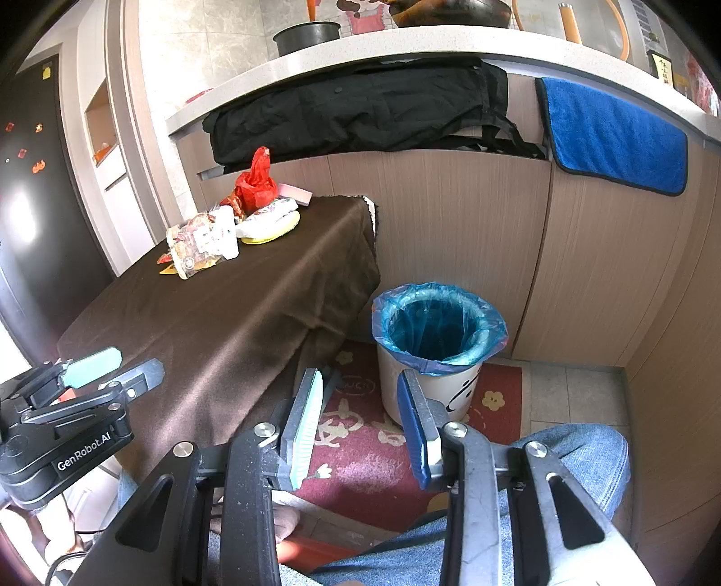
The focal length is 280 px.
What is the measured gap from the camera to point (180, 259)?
1.259 ft

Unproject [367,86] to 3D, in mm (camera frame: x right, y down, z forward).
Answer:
(14, -395, 384)

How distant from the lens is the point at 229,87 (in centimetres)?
43.3

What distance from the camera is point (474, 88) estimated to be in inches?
12.86

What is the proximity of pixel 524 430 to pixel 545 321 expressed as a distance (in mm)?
298

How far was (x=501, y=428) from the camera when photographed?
2.017ft

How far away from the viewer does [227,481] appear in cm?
5.3

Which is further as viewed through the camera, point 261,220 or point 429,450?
point 261,220

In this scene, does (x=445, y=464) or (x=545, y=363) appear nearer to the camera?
(x=445, y=464)

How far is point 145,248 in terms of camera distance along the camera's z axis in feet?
4.369

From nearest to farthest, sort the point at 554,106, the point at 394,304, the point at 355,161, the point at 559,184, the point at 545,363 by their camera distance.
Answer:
the point at 554,106, the point at 559,184, the point at 355,161, the point at 394,304, the point at 545,363

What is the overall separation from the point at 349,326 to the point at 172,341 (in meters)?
0.313

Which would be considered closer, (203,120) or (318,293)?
(318,293)

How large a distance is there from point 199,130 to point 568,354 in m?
1.185

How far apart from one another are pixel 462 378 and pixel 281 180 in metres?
0.591

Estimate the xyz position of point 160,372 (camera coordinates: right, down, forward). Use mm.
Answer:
(-136, 45, 149)

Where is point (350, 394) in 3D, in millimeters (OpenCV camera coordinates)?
(-28, 256, 779)

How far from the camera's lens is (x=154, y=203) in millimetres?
614

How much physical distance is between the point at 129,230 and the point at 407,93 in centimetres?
184.0

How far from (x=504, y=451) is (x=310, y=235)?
1.352ft

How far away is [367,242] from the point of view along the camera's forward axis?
0.557 metres

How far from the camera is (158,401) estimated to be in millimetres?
208

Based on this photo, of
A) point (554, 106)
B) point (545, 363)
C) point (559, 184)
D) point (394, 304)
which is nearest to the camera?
point (554, 106)
